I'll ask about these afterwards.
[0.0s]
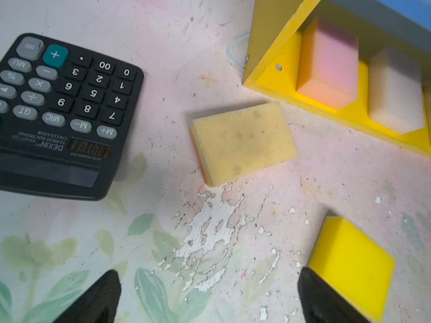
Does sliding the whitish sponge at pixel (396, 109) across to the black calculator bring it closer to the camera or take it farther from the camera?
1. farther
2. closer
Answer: 2.
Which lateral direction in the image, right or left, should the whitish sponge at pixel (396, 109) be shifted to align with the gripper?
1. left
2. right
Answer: 1.
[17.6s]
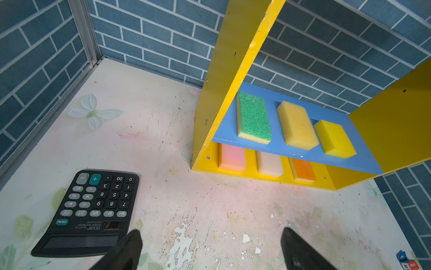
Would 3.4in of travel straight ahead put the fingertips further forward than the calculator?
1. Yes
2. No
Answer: 2.
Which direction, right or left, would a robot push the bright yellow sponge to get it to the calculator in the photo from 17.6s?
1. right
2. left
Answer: 2.
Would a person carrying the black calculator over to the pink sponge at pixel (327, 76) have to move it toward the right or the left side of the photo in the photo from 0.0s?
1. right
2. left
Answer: 1.
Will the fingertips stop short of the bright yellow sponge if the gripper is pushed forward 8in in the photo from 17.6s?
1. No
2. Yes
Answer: 2.
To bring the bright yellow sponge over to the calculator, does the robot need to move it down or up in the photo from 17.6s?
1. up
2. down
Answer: 2.
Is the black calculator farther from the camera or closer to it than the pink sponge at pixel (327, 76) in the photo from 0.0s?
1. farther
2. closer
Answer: 2.
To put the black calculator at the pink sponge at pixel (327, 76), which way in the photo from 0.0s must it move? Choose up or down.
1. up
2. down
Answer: 1.
